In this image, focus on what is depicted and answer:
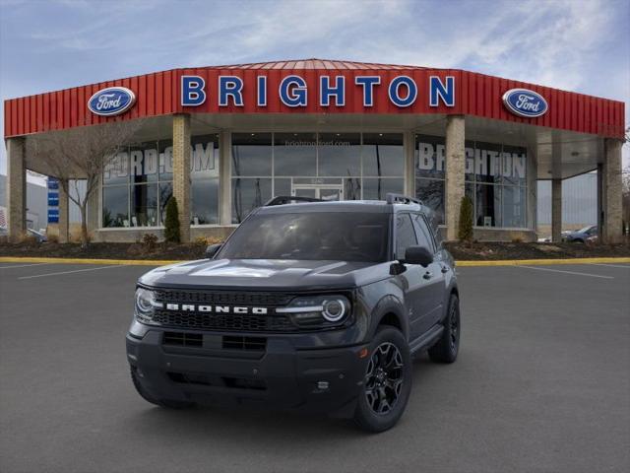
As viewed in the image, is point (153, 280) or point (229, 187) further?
point (229, 187)

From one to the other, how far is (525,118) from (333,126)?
26.4 feet

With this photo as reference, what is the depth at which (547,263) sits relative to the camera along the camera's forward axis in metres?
19.6

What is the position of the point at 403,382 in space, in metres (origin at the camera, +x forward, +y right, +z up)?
(4.19, 0.65, -1.08)

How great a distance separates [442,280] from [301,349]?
108 inches

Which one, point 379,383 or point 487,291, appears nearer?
point 379,383

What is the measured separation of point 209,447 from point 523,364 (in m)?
3.67

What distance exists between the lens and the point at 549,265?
1911 cm

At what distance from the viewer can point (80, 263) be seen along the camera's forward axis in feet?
65.8

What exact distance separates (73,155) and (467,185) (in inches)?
690

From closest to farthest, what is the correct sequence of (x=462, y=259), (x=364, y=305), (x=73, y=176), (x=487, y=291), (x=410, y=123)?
(x=364, y=305) < (x=487, y=291) < (x=462, y=259) < (x=410, y=123) < (x=73, y=176)

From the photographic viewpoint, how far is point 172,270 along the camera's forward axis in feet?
13.5

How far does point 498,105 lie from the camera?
22906 mm

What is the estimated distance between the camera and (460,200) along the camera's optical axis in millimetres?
22250

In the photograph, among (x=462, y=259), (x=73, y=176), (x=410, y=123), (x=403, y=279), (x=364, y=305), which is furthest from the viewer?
(x=73, y=176)

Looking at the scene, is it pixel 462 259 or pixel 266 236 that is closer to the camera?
pixel 266 236

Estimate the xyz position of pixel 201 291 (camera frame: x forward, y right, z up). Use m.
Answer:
(3.73, -0.75, -0.36)

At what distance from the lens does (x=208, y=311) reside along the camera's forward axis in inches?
145

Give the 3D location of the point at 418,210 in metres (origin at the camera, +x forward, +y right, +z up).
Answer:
(5.94, 1.09, 0.27)

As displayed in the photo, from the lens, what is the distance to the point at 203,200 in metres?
26.1

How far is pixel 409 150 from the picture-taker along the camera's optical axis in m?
26.0

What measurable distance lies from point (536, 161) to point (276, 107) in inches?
764

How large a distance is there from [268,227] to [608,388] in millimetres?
3399
